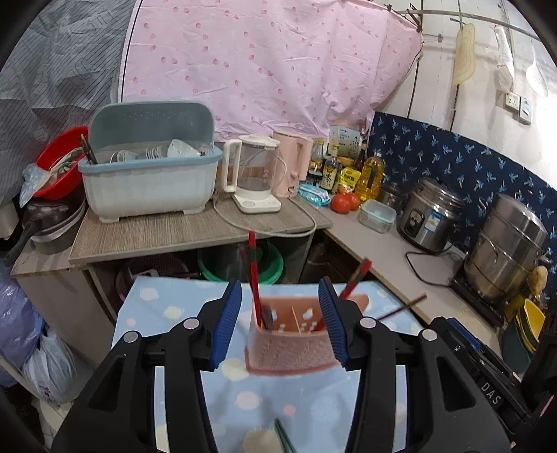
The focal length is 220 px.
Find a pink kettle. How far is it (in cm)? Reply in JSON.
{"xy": [292, 160], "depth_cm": 74.1}
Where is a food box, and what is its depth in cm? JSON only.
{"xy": [378, 214], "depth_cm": 76.7}
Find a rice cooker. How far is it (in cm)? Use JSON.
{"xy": [430, 220], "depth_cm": 65.8}
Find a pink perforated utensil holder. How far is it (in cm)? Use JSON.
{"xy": [290, 339], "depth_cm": 24.6}
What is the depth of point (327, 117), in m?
1.00
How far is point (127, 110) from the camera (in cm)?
42.8
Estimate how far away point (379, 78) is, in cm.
87.4
